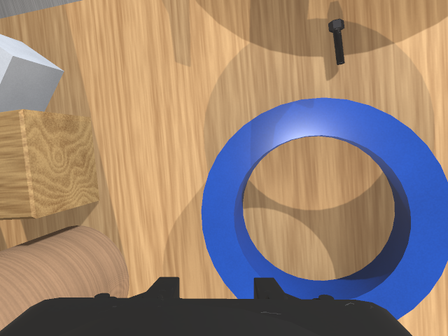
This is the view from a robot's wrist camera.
In the wrist camera image, what side-to-side and up-down translation aligns the tool tip with the bolt at (337, 39)?
a: left 57 millimeters, then up 107 millimeters b: right 57 millimeters, then down 107 millimeters c: left 57 millimeters, then down 107 millimeters d: right 57 millimeters, then up 107 millimeters
d

In the gripper's frame, what is the left/right and up/down move toward the block at (25, 77)?
a: right 106 millimeters, then up 93 millimeters b: right 106 millimeters, then down 93 millimeters c: left 106 millimeters, then down 93 millimeters d: left 106 millimeters, then up 93 millimeters
d

Euclidean distance, fingertips → the cube at (45, 164)?
a: 104 millimeters b: 49 millimeters c: 71 millimeters
a

In this wrist-cam shot, is the roll of tape at (406, 176) right of the fingers?
a: No b: Yes
b

fingers to pixel (360, 59) how far
a: 73 millimeters b: 127 millimeters
b

How far do I shift left or right to line up with pixel (8, 88)?
a: left 112 millimeters b: right 112 millimeters
a

